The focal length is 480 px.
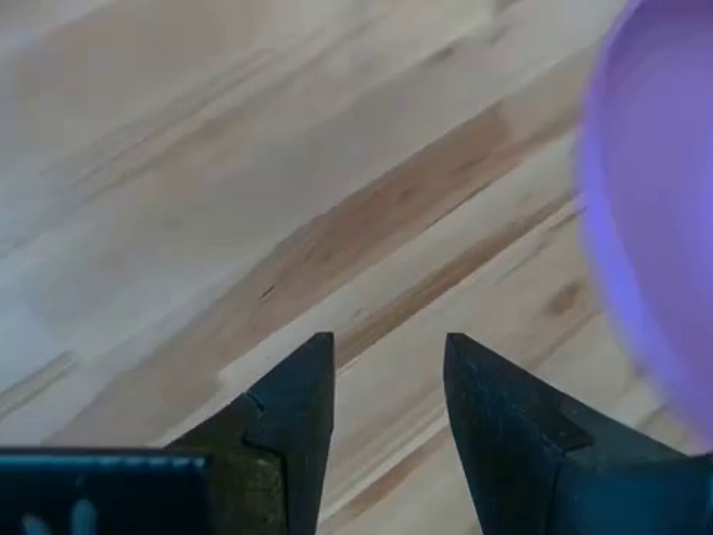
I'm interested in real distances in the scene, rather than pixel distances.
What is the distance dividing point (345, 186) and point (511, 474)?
0.22 m

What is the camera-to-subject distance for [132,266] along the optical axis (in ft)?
0.79

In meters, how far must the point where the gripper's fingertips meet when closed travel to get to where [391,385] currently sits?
0.21

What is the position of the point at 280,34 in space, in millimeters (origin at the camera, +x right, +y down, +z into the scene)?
(-39, -117, 243)

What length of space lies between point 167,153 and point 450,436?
261 mm

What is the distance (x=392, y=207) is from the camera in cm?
28.6

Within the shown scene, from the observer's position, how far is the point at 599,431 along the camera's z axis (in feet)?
0.21

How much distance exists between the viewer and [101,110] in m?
0.22

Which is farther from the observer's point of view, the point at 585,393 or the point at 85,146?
the point at 585,393

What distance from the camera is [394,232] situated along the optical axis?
29.0 centimetres

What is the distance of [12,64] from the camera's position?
20.5 centimetres

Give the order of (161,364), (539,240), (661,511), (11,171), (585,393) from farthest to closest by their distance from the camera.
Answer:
1. (585,393)
2. (539,240)
3. (161,364)
4. (11,171)
5. (661,511)

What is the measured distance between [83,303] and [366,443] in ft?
0.62

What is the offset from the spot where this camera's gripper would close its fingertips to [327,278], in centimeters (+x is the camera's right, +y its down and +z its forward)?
(-2.6, -1.4, 17.1)

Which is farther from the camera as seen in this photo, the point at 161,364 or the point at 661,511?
the point at 161,364

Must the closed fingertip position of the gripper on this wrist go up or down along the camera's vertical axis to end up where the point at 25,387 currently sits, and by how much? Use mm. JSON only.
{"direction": "down", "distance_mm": 39}

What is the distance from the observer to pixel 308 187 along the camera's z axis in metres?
0.27

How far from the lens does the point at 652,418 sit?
16.66 inches

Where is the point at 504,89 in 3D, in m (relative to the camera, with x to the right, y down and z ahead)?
(0.091, -0.109, 0.297)

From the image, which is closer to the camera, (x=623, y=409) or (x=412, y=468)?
(x=412, y=468)

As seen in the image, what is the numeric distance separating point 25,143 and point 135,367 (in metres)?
0.12

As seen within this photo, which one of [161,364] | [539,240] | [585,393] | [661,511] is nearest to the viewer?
[661,511]

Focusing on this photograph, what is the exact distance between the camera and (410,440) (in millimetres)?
329

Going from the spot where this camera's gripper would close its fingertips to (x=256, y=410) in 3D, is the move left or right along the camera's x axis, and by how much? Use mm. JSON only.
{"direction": "left", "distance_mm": 23}

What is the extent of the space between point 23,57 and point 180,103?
0.07 meters

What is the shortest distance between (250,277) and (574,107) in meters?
0.24

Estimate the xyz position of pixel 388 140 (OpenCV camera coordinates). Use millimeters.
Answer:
(18, -73, 276)
